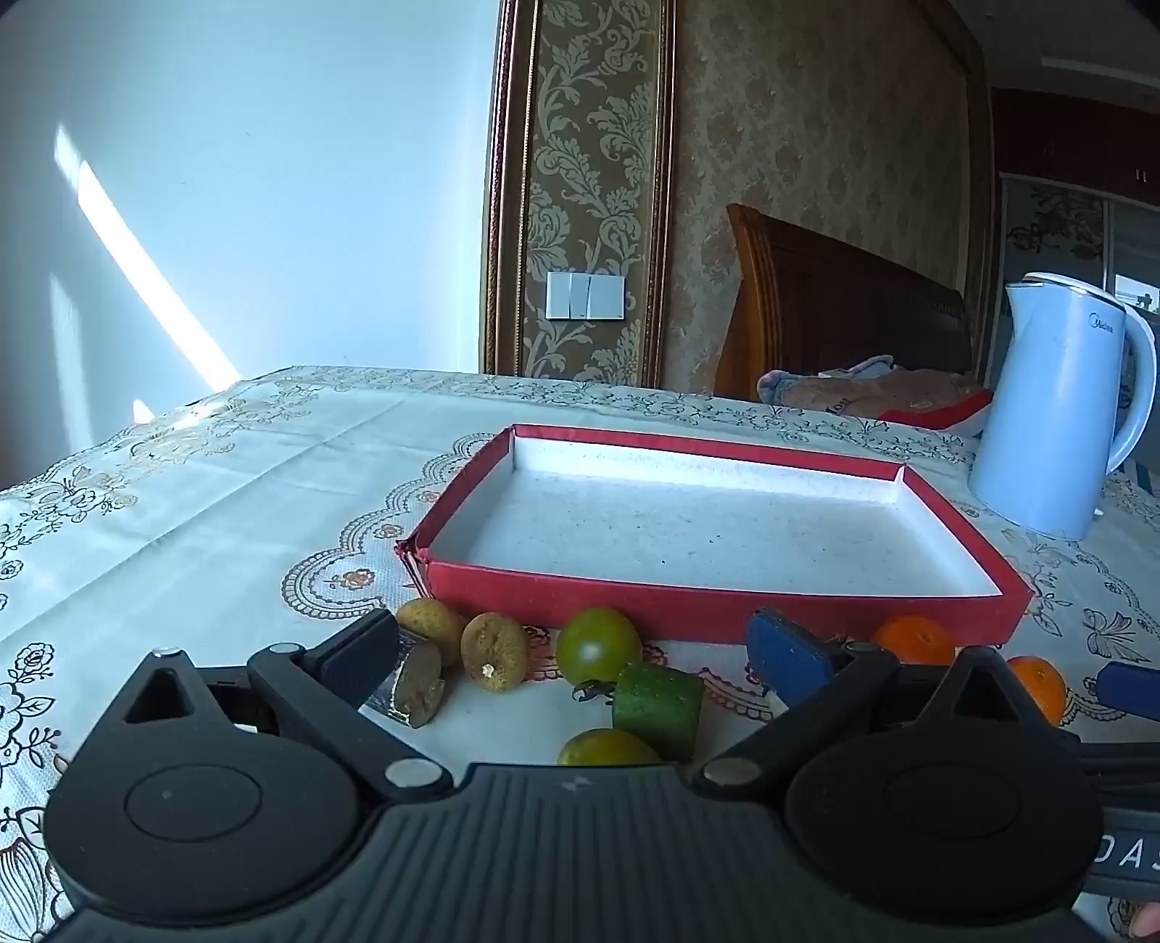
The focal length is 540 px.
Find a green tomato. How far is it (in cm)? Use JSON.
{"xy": [598, 643], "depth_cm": 19.9}
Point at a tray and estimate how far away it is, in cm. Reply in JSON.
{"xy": [686, 535], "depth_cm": 32.9}
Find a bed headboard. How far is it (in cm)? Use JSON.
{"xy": [819, 302], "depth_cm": 132.1}
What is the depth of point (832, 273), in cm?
136.0
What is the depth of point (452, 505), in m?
0.294
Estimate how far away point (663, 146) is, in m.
0.978
